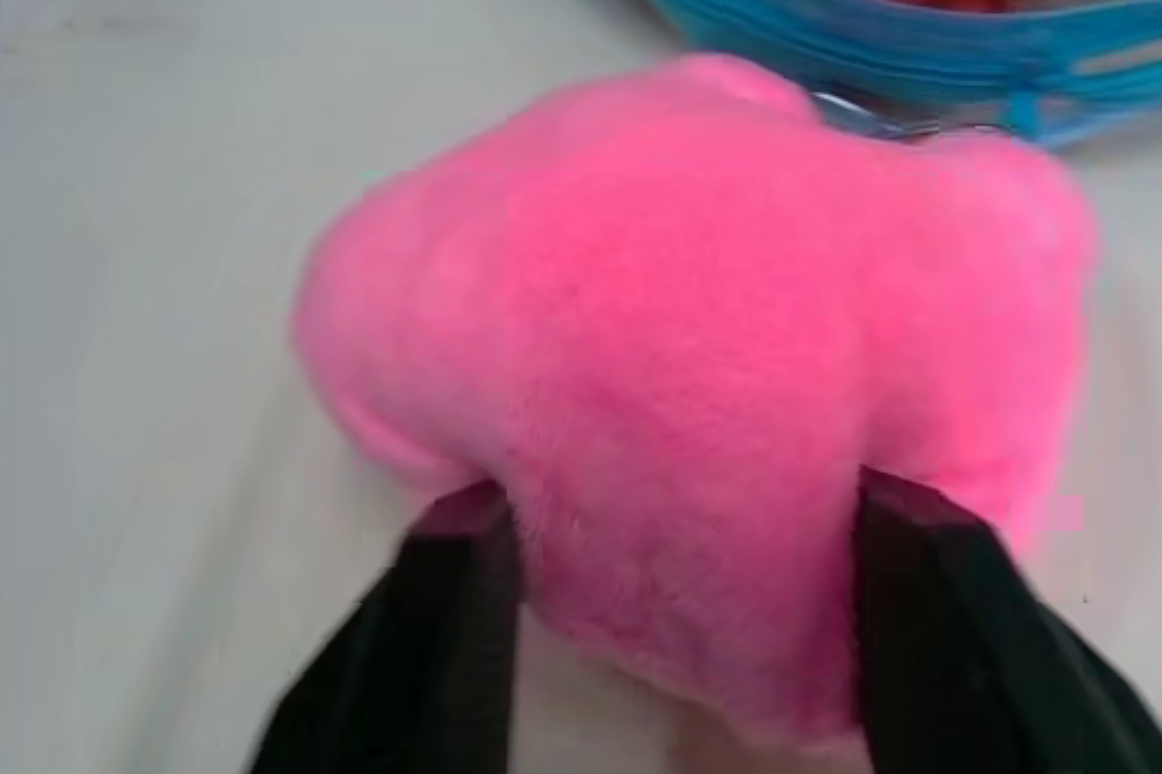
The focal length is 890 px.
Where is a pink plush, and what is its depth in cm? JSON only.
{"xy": [696, 356], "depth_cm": 8.0}
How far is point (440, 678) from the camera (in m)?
0.067
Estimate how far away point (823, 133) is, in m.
0.098
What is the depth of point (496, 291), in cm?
8.4
